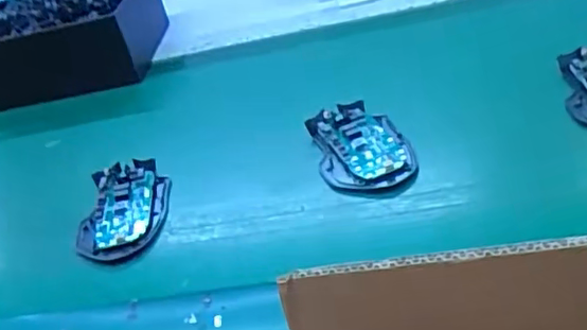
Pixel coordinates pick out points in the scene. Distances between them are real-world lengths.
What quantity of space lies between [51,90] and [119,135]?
161 mm

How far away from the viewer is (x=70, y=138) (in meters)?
0.69

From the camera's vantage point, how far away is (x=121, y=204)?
1.721 ft

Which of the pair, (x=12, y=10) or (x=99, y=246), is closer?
(x=99, y=246)

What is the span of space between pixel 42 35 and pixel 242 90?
258 millimetres

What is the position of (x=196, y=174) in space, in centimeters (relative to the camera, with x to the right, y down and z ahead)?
(-10.6, 1.0, 66.9)

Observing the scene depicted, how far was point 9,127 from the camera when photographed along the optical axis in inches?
29.62

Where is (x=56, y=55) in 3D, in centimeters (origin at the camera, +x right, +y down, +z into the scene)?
(-29.5, -13.6, 75.4)

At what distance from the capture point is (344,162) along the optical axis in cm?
50.1

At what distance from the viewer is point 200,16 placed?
3.198 feet

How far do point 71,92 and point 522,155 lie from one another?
0.57 metres

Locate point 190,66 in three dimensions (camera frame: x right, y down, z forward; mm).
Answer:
(-129, -123, 763)

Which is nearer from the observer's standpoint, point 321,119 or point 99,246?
point 99,246

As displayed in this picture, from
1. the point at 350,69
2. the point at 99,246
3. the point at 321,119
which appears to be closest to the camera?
the point at 99,246

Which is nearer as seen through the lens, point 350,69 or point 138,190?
point 138,190

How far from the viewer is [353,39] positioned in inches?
28.43

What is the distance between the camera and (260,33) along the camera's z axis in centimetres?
79.1

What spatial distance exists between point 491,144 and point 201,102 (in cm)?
36.2

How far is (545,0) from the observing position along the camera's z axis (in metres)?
0.69

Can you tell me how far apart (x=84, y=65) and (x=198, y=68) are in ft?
0.47

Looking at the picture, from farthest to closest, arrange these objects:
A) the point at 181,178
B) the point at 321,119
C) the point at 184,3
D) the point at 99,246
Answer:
the point at 184,3, the point at 181,178, the point at 321,119, the point at 99,246

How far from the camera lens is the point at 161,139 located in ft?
2.29

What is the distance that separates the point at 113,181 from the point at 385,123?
247 mm
